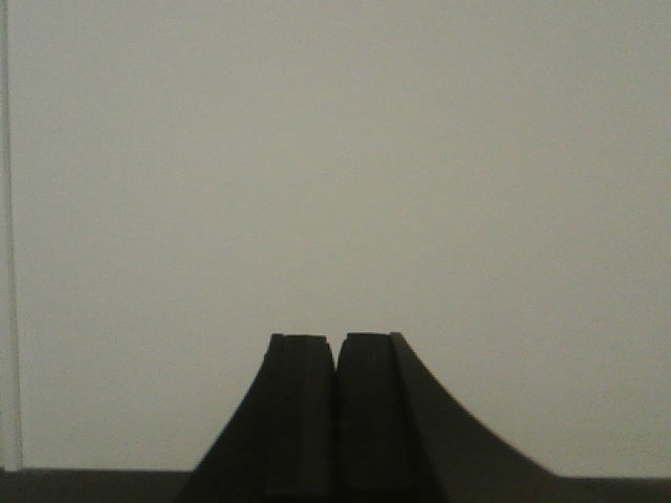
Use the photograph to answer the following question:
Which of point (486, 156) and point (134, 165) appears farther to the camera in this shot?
point (134, 165)

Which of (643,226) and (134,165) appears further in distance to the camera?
(134,165)

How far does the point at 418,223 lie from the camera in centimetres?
84.5

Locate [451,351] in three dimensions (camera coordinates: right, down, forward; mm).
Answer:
(187, 193, 841)

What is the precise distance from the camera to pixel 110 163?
900 mm

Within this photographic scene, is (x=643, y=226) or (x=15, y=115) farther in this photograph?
(x=15, y=115)

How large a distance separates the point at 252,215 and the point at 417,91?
1.117ft

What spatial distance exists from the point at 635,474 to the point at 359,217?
0.59 meters

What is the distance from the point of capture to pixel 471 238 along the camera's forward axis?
836 mm

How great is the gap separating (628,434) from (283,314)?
0.57m

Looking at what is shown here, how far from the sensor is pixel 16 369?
0.92 m

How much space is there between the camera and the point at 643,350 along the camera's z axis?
81.0 cm

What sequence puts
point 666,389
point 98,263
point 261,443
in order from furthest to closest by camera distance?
point 98,263
point 666,389
point 261,443

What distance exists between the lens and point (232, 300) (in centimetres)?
88.0

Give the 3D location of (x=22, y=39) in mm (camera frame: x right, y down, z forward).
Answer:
(-547, -339, 913)

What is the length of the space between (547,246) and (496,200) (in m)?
0.11

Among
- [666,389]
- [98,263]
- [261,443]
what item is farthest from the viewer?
[98,263]

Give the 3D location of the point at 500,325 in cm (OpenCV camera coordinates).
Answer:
(26.4, 14.8, 83.2)

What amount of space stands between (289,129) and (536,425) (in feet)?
2.04

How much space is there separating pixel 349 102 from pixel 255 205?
0.23 metres

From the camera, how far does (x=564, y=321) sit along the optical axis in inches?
32.37

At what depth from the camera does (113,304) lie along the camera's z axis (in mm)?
902

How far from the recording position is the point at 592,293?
817mm
